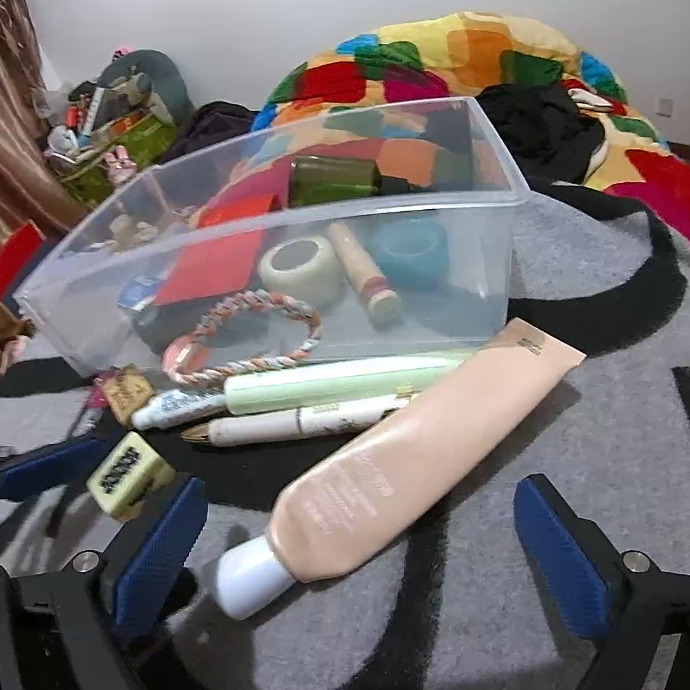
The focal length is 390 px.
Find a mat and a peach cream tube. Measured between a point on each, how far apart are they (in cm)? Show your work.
Mat: at (621, 460), depth ≈ 11.4 cm
Peach cream tube: at (398, 466), depth ≈ 11.7 cm
Difference in the image plane ≈ 8.1 cm
Depth difference = 11.7 − 11.4 = 0.3 cm
Distance = √(difference in the image plane² + depth difference²) = √(8.1² + 0.3²) = 8.1 cm
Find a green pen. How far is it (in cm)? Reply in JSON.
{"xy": [341, 383], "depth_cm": 14.4}
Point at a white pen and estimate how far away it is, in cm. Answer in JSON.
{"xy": [303, 425], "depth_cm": 14.0}
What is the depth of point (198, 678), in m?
0.093
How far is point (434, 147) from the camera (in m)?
0.225
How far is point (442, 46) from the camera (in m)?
0.589
